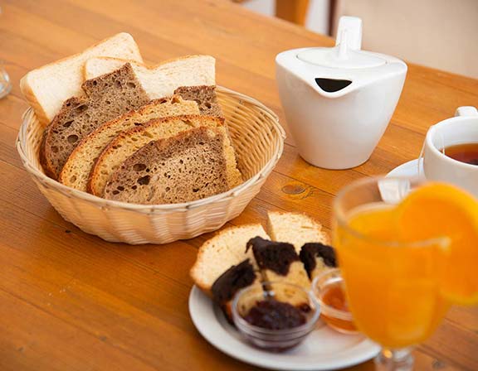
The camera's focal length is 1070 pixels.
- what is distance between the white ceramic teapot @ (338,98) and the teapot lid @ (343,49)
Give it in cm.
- About 5.1 centimetres, straight-line.
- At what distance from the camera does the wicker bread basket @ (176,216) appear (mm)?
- Looks like 906 millimetres.
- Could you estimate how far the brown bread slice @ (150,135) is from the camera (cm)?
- Somewhere near 96.8 centimetres.
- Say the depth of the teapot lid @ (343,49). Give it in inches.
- 39.8 inches, roughly.
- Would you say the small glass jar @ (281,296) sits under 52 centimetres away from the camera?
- No.
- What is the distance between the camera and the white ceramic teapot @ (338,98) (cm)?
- About 99.3 centimetres from the camera.
